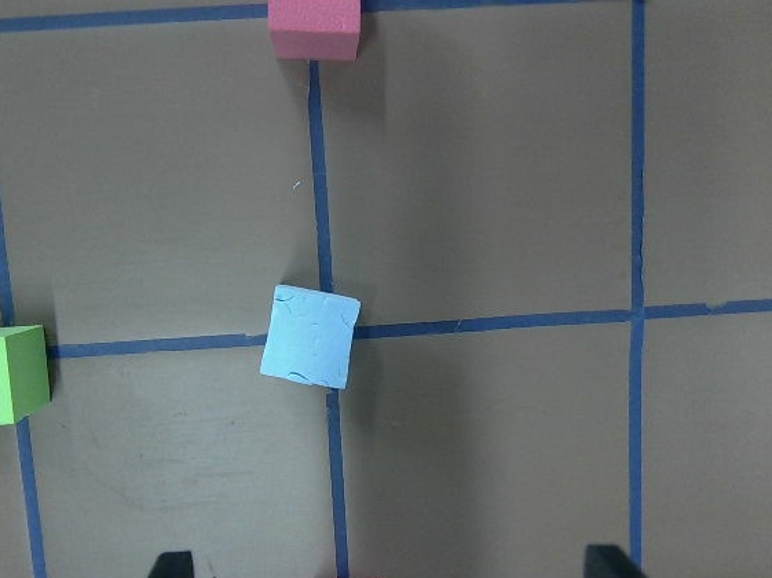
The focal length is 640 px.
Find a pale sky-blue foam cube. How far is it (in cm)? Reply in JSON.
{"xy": [308, 344], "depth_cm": 43.0}
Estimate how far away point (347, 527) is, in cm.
51.0
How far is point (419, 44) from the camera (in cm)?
46.7
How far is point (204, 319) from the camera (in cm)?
48.7
